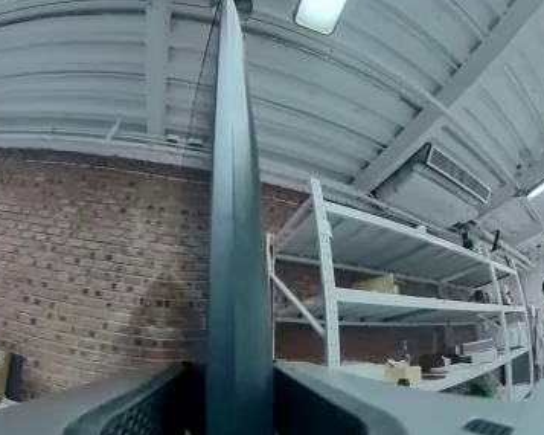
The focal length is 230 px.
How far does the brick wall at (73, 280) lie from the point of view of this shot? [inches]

39.2in

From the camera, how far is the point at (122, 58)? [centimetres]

126.2cm

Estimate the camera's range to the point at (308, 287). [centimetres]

158.4cm

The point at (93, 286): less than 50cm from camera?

no

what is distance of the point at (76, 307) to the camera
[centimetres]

92.8cm

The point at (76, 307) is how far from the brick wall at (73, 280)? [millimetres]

172mm

